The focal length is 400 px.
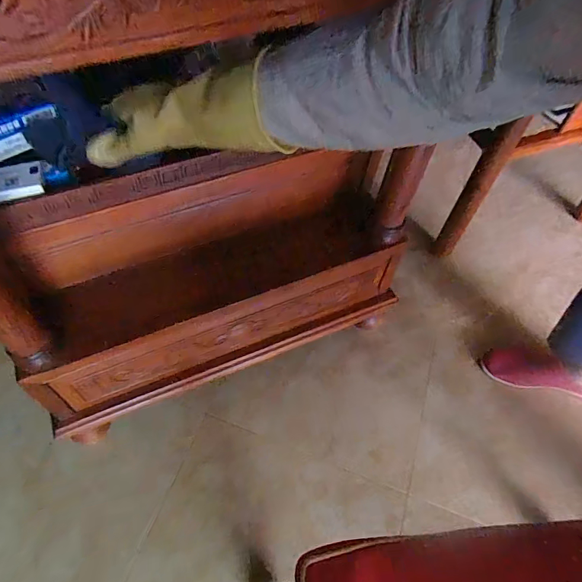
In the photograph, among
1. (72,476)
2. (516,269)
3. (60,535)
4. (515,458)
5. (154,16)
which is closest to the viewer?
(154,16)

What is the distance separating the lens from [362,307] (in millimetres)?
805

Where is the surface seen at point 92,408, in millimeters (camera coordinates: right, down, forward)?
(-336, 200, 632)

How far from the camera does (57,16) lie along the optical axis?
0.180 m

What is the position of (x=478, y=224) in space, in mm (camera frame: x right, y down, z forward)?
(507, -176, 1133)

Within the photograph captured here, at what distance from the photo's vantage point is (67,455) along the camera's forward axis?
2.238 ft

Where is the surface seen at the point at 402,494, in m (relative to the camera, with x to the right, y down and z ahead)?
(0.196, 0.364, 0.697)

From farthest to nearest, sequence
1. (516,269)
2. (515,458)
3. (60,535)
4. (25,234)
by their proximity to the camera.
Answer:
(516,269), (515,458), (60,535), (25,234)

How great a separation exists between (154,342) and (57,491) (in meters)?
0.341

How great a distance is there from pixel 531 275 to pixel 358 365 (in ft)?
1.727

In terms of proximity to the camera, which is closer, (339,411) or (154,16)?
(154,16)

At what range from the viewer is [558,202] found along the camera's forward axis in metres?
1.160

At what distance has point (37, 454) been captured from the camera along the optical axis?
0.682 meters

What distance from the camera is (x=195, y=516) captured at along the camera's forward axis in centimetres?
63.5

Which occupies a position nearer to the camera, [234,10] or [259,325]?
[234,10]

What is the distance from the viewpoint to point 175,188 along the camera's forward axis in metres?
0.559

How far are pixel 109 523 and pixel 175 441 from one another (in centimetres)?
16.7

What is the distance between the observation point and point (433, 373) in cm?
84.7

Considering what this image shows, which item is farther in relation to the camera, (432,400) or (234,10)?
(432,400)

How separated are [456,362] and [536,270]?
37.9cm

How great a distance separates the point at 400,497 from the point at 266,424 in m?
0.270

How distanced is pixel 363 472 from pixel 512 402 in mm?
351

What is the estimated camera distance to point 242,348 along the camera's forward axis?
71.9 centimetres
